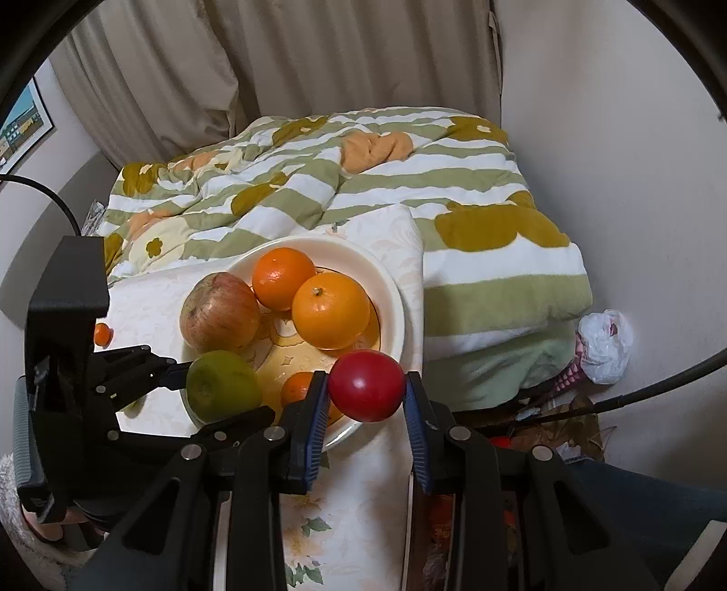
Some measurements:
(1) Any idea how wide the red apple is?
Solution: 3.2 centimeters
